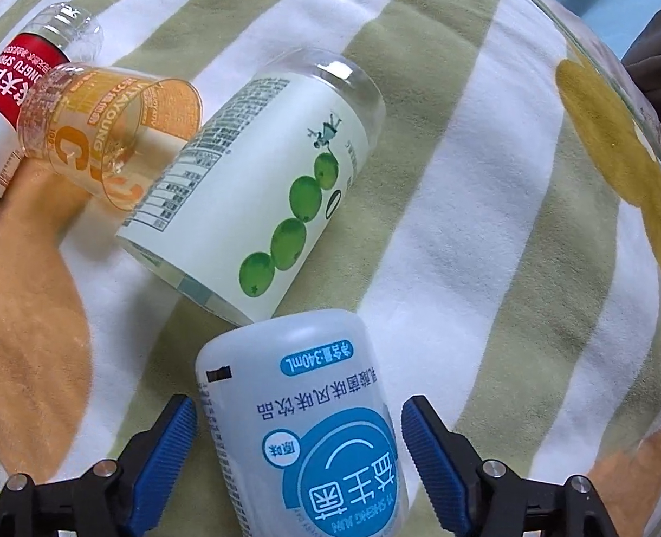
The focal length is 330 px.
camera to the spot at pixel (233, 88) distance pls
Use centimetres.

16.5 cm

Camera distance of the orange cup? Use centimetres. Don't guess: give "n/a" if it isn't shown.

9.3 cm

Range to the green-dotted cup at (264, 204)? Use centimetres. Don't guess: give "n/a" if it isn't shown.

9.8 cm

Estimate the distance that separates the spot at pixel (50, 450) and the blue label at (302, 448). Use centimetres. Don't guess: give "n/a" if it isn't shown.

13.5 cm

